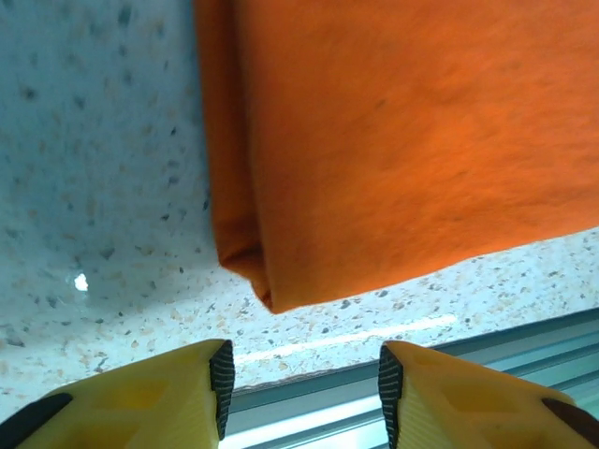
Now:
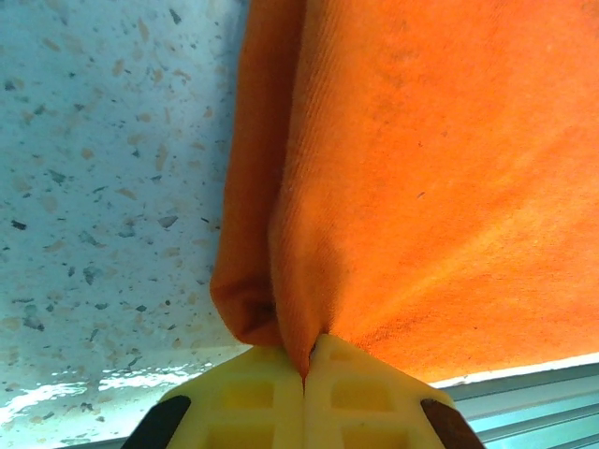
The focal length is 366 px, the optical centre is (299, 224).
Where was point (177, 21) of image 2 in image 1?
[81, 104]
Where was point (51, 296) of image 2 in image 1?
[25, 320]
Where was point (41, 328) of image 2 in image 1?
[22, 345]
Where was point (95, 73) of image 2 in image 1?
[24, 152]
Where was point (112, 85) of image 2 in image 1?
[40, 159]
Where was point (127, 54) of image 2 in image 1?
[47, 134]
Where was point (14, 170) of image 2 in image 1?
out of view
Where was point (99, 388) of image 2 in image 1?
hidden
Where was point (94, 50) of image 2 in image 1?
[20, 136]
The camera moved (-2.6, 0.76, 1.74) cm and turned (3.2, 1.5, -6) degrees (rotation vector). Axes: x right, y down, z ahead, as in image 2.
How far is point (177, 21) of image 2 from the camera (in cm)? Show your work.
Match in image 1: (81, 104)
Lens distortion: small
Without the rotation = (81, 104) rotated by (-3.2, -1.5, 6) degrees = (85, 102)
Parallax in x = 85 - 177 = -92 px
Pixels from centre = 85 - 299 = -214 px
Depth = (focal length × move right - pixels from centre × move ahead) / parallax = (366 × (-2.6) - (-214) × 1.74) / (-92) = (-951.6 - (-372.36)) / (-92) = -579.24 / (-92) = 6.3 cm
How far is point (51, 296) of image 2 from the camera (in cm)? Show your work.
Match in image 1: (25, 320)
Lens distortion: small
Without the rotation = (25, 320) rotated by (-3.2, -1.5, 6) degrees = (-4, 313)
Parallax in x = -4 - 51 = -55 px
Pixels from centre = -4 - 299 = -303 px
Depth = (focal length × move right - pixels from centre × move ahead) / parallax = (366 × (-2.6) - (-303) × 1.74) / (-55) = (-951.6 - (-527.22)) / (-55) = -424.38 / (-55) = 7.7 cm
